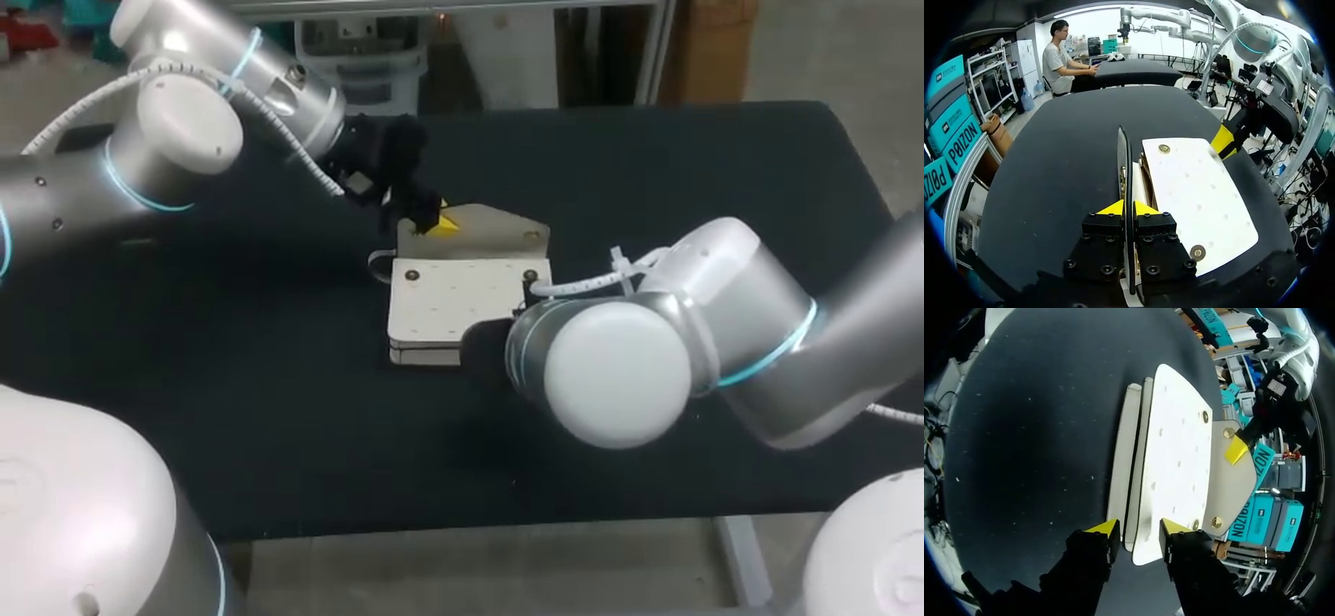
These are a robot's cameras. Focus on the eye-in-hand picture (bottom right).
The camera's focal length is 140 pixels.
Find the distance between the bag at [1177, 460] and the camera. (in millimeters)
141 mm

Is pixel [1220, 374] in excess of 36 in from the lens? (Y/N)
Y

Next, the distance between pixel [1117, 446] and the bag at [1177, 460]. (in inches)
2.6 in

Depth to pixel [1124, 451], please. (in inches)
6.4 in

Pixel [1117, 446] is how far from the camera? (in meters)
0.160 m

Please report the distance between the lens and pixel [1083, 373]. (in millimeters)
131 mm

